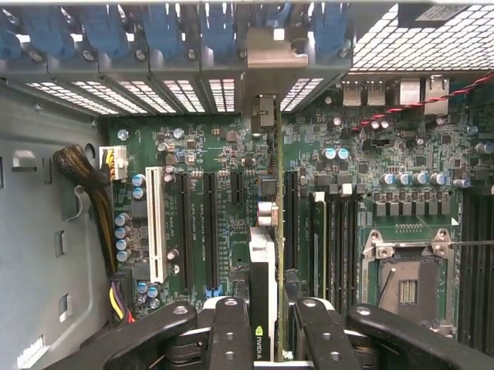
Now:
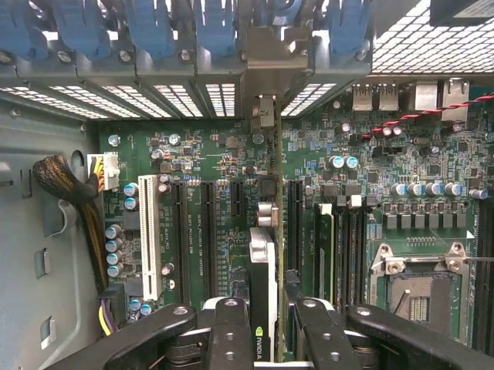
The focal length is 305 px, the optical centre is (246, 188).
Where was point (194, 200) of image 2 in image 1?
[197, 190]
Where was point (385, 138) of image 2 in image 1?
[374, 131]
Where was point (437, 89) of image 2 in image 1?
[419, 86]
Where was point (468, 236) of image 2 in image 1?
[453, 223]
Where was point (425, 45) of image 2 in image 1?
[403, 44]
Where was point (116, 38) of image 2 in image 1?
[132, 39]
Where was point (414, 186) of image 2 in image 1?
[401, 176]
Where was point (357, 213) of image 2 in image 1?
[349, 201]
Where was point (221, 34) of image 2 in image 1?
[222, 35]
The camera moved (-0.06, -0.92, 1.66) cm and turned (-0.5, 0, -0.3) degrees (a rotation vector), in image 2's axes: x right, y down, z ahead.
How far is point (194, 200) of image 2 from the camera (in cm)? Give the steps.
Match in image 1: (197, 190)
Lens distortion: small
Without the rotation = (197, 190) rotated by (0.5, 0, 0.3) degrees = (197, 187)
Shift in y = 187 − 200 = -13 px
Pixels from centre = 187 − 188 = -1 px
Depth = (focal length × move down − pixels from centre × move ahead) / shift = (305 × (-0.92) − (-1) × 1.66) / (-13) = (-280.6 − (-1.66)) / (-13) = -278.94 / (-13) = 21.5 cm
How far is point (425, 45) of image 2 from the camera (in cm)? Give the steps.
Match in image 1: (403, 44)
Lens distortion: small
Without the rotation = (403, 44) rotated by (0.5, 0, 0.3) degrees = (404, 42)
Shift in x = 404 − 425 = -21 px
Pixels from centre = 404 − 246 = 158 px
Depth = (focal length × move right − pixels from centre × move ahead) / shift = (305 × (-0.06) − 158 × 1.66) / (-21) = (-18.3 − 262.28) / (-21) = -280.58 / (-21) = 13.4 cm
